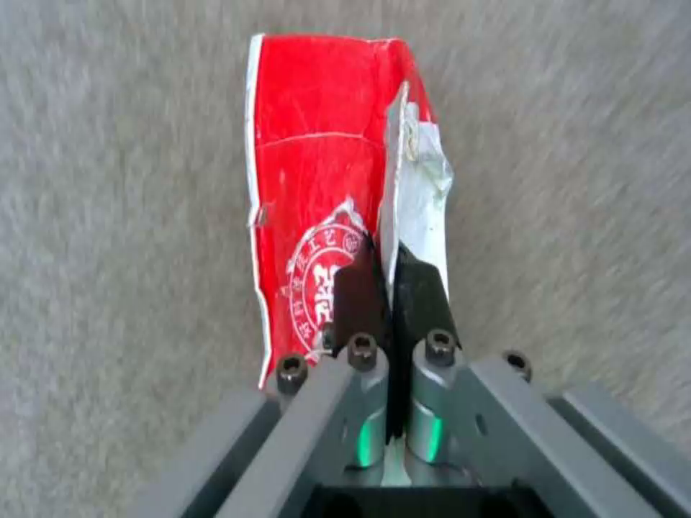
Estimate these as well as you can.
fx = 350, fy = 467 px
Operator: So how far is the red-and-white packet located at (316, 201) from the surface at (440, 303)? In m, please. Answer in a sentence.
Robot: The surface at (440, 303) lies at a distance from the red-and-white packet located at (316, 201) of about 0.067m.
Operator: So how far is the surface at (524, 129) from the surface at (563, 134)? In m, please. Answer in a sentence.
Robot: The surface at (563, 134) lies at a distance from the surface at (524, 129) of about 0.020m.
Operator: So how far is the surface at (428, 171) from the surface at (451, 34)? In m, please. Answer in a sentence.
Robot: The surface at (451, 34) lies at a distance from the surface at (428, 171) of about 0.067m.
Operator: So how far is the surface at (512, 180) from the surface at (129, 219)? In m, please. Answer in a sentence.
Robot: The surface at (129, 219) lies at a distance from the surface at (512, 180) of about 0.199m.
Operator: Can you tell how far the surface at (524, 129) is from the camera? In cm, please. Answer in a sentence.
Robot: The estimated depth of the surface at (524, 129) from the camera is 17.7cm.
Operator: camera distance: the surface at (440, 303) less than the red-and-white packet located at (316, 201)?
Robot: yes
